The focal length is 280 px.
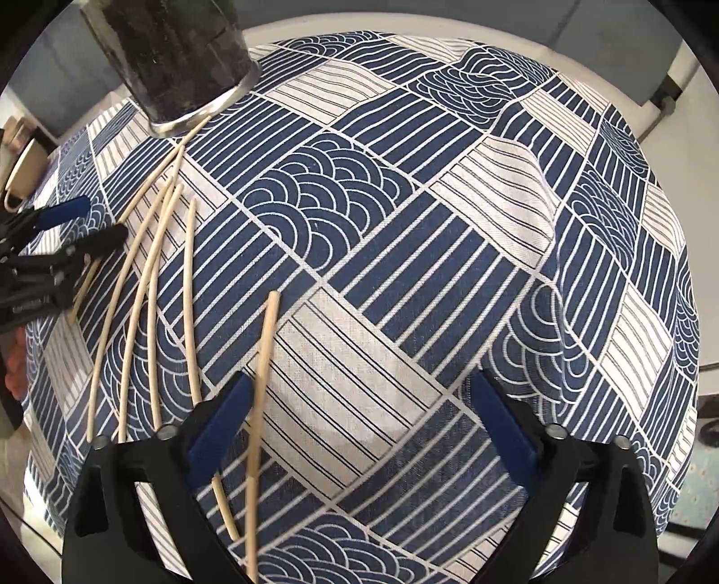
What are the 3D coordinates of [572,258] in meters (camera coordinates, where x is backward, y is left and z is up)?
(-0.126, -0.127, 0.024)

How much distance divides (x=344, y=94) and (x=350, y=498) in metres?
0.24

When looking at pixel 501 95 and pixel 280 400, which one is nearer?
pixel 280 400

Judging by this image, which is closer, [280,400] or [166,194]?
[280,400]

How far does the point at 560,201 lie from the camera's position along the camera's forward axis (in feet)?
0.45

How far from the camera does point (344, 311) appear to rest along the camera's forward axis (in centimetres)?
12.1

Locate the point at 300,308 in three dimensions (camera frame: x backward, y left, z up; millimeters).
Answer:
(-122, 26, -4)

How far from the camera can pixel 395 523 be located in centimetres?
9.6

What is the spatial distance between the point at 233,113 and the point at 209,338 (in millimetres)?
165

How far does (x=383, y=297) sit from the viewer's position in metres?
0.12

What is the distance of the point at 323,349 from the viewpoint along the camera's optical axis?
0.386 feet

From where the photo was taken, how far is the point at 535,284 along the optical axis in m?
0.12

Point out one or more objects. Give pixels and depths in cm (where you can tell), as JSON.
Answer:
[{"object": "chopsticks", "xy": [153, 322], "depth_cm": 12.0}, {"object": "patterned cloth", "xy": [404, 224], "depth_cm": 13.1}, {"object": "pale cup", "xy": [24, 165]}]

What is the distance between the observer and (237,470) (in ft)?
0.34

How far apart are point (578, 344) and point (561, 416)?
4.0 centimetres

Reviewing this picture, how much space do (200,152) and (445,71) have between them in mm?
208

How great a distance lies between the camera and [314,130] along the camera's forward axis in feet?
0.49

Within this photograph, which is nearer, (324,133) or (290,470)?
(290,470)
